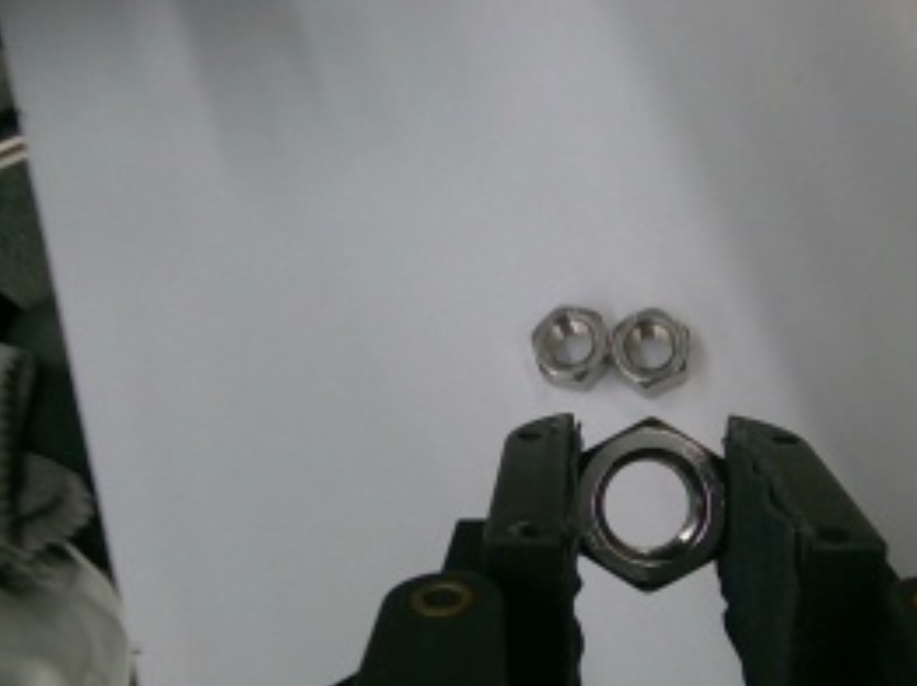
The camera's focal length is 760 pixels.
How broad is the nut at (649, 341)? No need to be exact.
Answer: 2 centimetres.
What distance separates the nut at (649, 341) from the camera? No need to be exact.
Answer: 22 centimetres.
